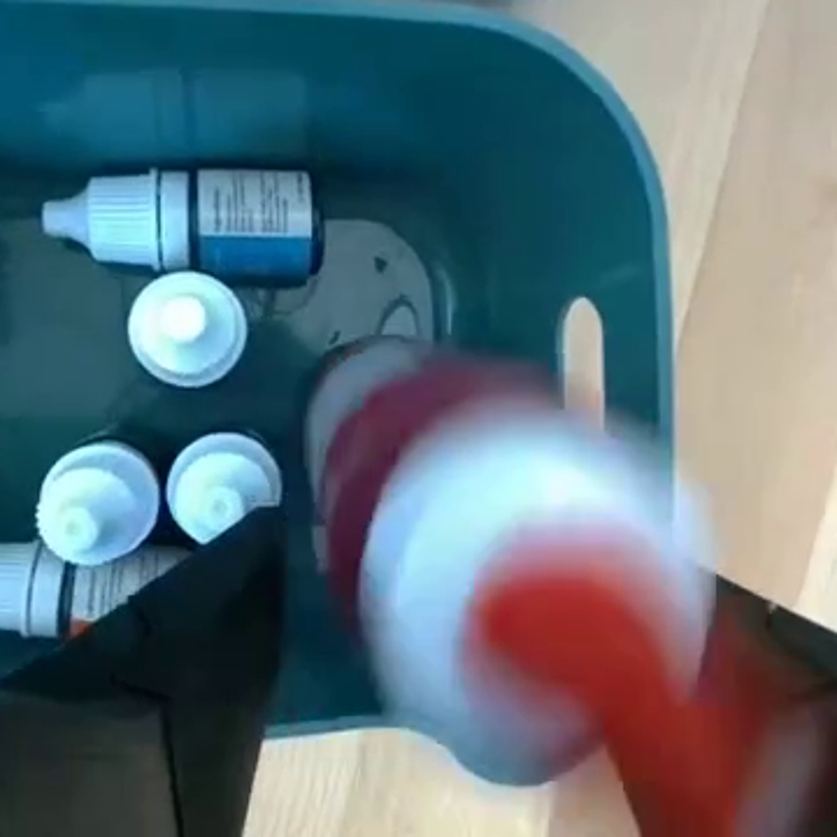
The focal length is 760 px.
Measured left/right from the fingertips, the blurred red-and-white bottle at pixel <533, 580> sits 5 millimetres right.
